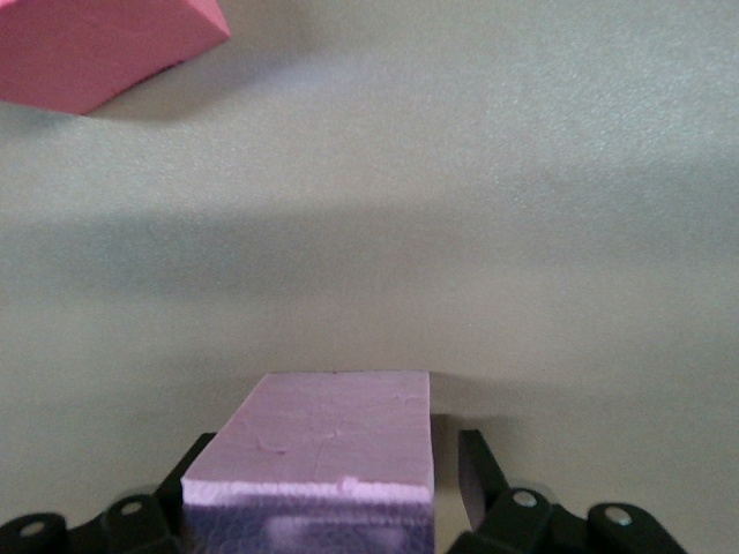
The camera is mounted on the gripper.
you need to point at the bright pink block at pixel [71, 52] - up or down in your camera picture? Answer: up
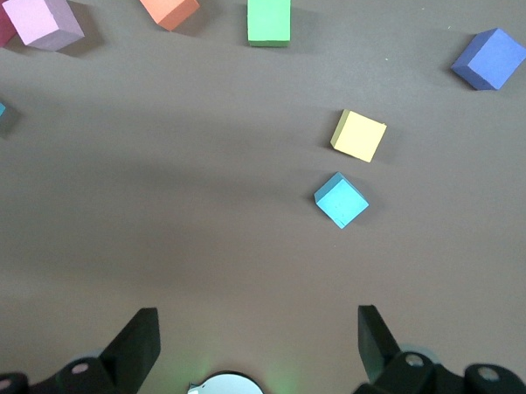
you need to point at the green block - up or down in your camera picture? Answer: up
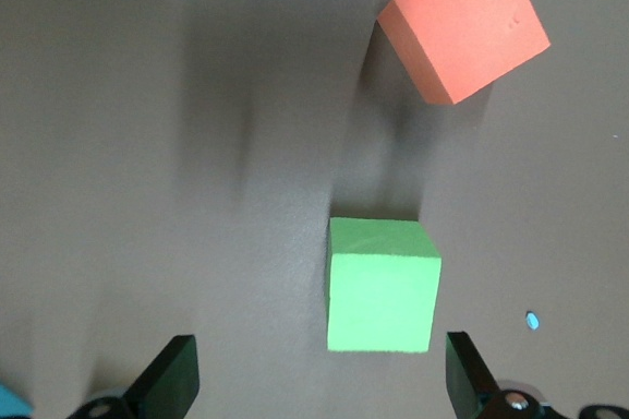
you need to point at the orange block at pixel [464, 25] - up or down in your camera picture? Answer: up
